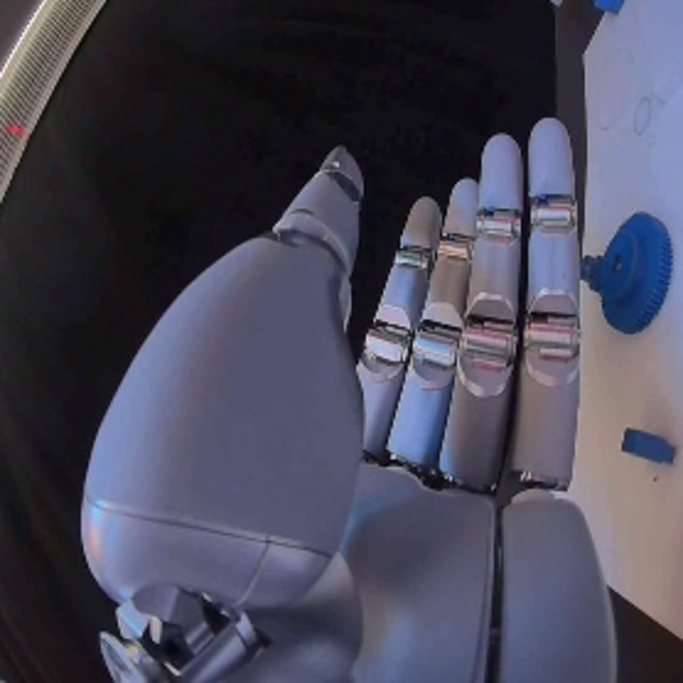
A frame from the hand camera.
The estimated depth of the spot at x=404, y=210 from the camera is 55 centimeters.
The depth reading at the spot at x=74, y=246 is 62 centimeters.
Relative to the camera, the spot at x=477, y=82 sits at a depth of 54 centimeters.
